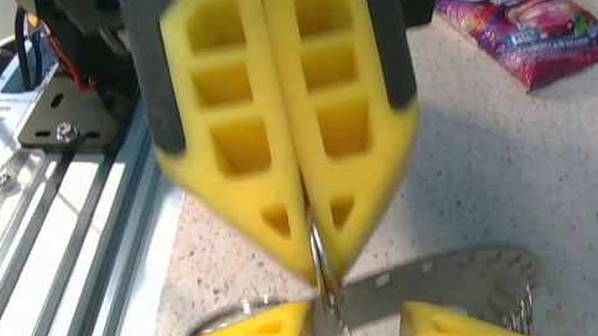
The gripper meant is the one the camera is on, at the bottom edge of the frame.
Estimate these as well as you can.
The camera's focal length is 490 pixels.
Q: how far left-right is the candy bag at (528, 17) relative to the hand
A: Measured left/right from the fingertips, the candy bag at (528, 17) sits 164 mm right.
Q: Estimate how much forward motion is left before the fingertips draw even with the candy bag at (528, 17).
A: The approach depth from the fingertips to the candy bag at (528, 17) is about 392 mm.
